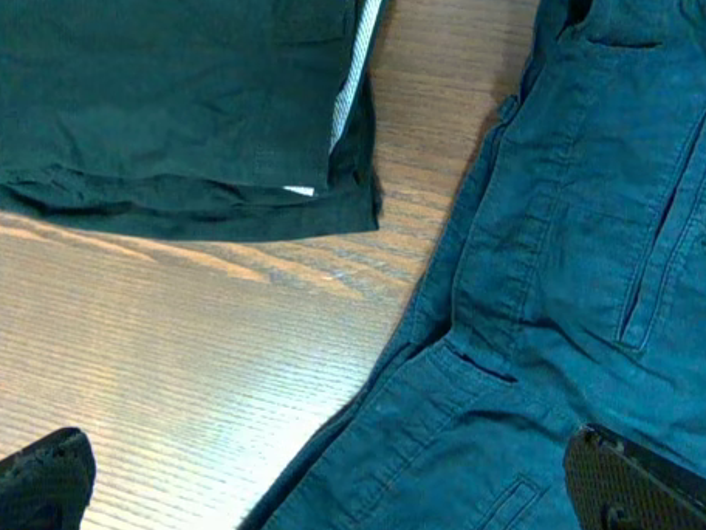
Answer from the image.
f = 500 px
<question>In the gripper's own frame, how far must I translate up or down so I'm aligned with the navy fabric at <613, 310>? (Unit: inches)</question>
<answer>2.8 inches down.</answer>
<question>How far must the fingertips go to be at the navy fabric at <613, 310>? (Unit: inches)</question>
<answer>Roughly 9.8 inches.</answer>
